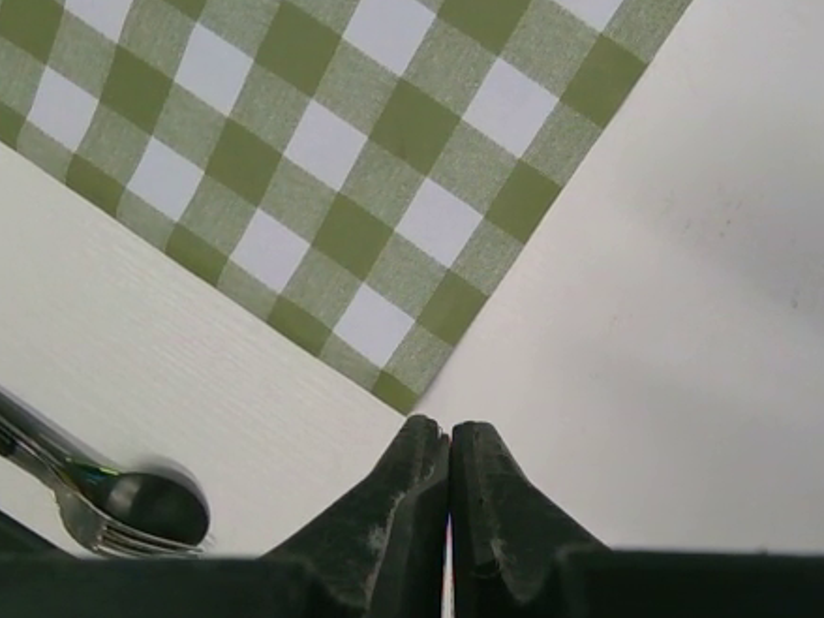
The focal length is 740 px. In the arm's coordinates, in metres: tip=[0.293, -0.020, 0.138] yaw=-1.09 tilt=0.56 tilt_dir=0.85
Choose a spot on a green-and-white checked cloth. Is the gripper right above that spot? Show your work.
Green-and-white checked cloth: at (336, 98)
Going straight down, the gripper lands at: (531, 272)
Offset right in the image: about -0.073 m
Offset up in the image: about 0.059 m
Image right, in the arm's axes = (cos(yaw), sin(yaw)) = (cos(-1.09), sin(-1.09)) = (0.462, -0.887)
Image up, in the arm's axes = (-sin(yaw), cos(yaw)) = (0.887, 0.462)
Move = offset right * image right + offset up * image up = -0.073 * (0.462, -0.887) + 0.059 * (0.887, 0.462) = (0.019, 0.092) m
Goal = tip + move = (0.293, -0.020) + (0.019, 0.092) = (0.312, 0.072) m
Distance to move = sqrt(0.019^2 + 0.092^2) = 0.094 m
Lined up (within 0.02 m)? 0.094 >= 0.02, so no
